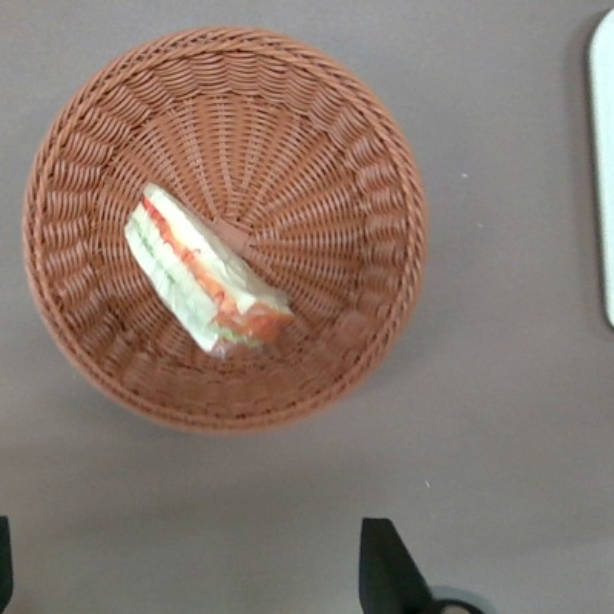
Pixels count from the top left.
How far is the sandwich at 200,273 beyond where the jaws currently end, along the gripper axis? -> Roughly 9.5 inches ahead of the tips.
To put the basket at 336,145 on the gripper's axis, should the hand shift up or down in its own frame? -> It's up.
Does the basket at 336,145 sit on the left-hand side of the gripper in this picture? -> no
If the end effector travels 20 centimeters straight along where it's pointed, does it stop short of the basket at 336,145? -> yes
